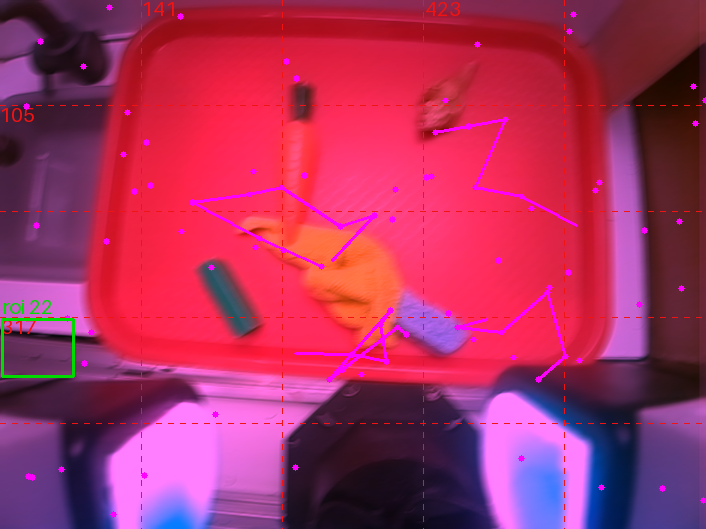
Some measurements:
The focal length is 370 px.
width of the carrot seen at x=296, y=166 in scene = 2.7 centimeters
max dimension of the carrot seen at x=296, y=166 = 11.8 centimeters
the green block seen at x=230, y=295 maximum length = 6.0 centimeters
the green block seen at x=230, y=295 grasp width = 2.2 centimeters
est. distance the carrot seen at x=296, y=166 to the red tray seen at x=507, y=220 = 17.2 centimeters
